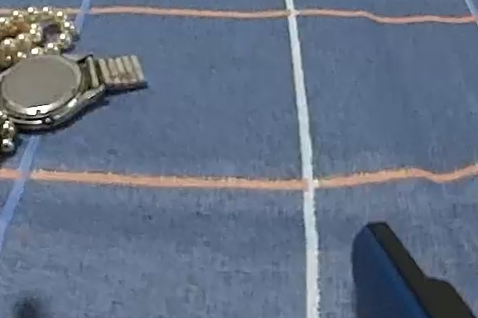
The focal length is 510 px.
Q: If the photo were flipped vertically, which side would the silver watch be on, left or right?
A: Left.
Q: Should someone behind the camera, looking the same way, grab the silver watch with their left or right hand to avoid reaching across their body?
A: Left.
